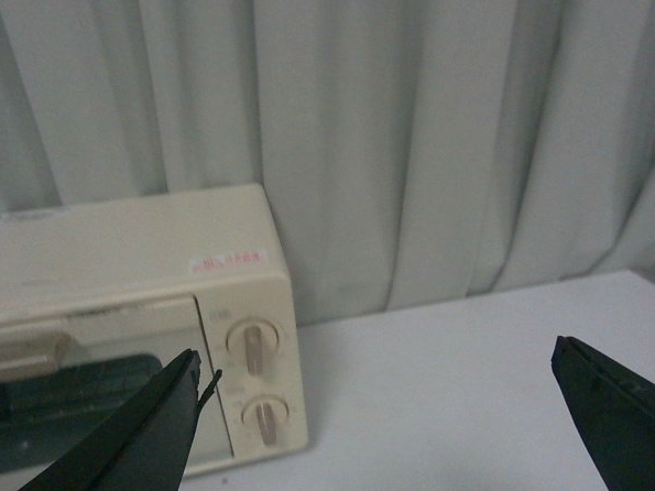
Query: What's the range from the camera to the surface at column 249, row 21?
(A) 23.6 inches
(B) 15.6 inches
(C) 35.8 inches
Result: B
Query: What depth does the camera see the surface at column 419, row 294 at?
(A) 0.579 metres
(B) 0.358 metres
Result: A
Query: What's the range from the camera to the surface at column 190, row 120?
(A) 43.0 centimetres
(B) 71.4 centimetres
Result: A
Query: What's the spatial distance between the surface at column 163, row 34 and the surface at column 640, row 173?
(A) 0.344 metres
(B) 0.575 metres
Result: B
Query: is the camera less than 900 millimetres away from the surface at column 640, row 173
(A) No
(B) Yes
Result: B
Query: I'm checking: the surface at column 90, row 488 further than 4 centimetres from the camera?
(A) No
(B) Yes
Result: B
